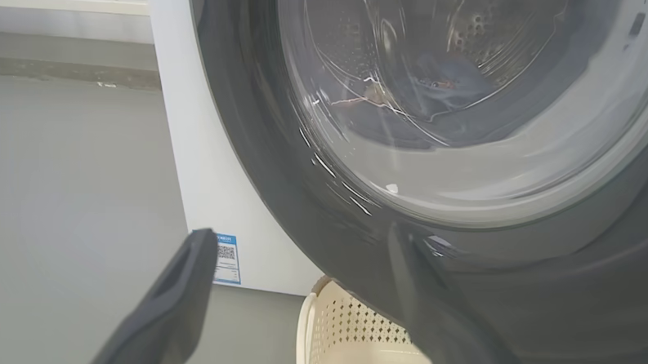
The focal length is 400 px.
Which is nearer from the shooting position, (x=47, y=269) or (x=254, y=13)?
(x=254, y=13)

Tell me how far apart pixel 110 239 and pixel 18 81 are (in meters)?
0.970

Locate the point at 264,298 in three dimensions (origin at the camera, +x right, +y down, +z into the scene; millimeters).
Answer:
(-99, 197, 662)

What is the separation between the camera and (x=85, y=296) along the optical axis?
25.18 inches

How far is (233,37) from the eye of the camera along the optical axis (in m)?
0.401

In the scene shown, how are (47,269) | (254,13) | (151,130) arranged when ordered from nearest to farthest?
(254,13), (47,269), (151,130)

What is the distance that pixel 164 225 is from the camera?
796 millimetres

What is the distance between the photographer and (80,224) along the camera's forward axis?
78.1 centimetres

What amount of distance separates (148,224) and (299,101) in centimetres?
52.9

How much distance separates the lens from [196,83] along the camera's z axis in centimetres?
45.4

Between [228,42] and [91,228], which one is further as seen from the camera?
[91,228]

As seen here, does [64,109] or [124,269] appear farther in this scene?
[64,109]

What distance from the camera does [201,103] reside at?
1.539 ft

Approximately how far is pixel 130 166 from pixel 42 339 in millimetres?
485

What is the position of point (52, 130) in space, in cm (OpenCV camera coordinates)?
(-75.8, -14.5, 108.8)

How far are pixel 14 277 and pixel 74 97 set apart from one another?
2.631 ft

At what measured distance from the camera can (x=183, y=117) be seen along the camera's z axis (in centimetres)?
48.1

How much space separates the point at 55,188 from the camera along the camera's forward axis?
2.863 ft

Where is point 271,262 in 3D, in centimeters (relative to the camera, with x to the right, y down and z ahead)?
(-7.9, 12.5, 60.6)

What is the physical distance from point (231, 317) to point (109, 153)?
24.72 inches

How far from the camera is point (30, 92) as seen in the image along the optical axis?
126.8 cm

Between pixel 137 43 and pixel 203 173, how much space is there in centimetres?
108.9

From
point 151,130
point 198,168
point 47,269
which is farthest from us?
point 151,130
